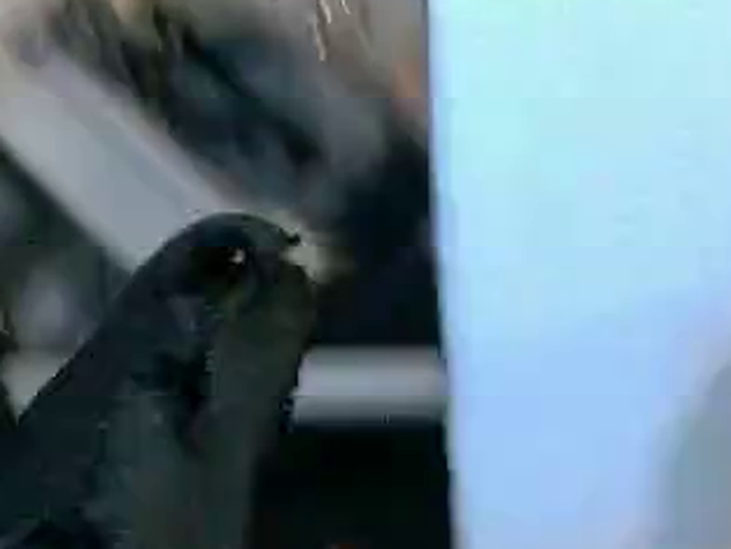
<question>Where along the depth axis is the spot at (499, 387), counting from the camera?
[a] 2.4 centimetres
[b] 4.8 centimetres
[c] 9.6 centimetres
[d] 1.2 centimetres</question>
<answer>c</answer>
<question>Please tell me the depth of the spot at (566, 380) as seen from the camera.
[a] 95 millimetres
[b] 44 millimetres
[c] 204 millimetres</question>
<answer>a</answer>
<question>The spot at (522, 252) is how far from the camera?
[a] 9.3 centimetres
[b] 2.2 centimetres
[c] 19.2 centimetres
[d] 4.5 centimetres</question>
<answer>a</answer>
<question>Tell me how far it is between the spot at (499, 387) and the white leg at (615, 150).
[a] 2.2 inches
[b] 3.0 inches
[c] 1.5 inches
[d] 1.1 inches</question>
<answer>d</answer>
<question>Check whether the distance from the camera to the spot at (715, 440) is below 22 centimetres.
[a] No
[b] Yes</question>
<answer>b</answer>
